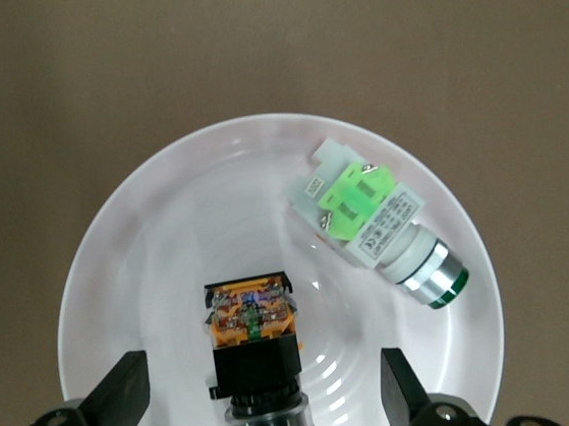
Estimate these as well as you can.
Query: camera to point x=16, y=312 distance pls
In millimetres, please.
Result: Close to 178 millimetres.
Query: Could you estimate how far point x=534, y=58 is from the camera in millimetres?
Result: 198 millimetres from the camera.
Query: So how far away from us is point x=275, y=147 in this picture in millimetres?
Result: Roughly 179 millimetres.
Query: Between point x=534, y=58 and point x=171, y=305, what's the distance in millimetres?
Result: Roughly 217 millimetres.
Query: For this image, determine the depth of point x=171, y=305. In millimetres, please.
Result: Roughly 177 millimetres from the viewpoint.
